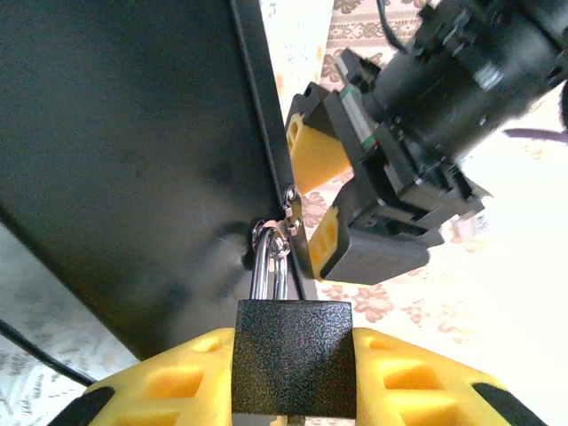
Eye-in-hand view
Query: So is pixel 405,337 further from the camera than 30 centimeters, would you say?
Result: Yes
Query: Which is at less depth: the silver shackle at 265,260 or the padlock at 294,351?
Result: The padlock
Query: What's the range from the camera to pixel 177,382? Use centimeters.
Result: About 7.2 centimeters
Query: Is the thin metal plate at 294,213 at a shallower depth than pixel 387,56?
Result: Yes
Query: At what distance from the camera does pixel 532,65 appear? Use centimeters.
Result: About 12.0 centimeters
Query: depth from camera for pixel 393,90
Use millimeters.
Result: About 145 millimeters
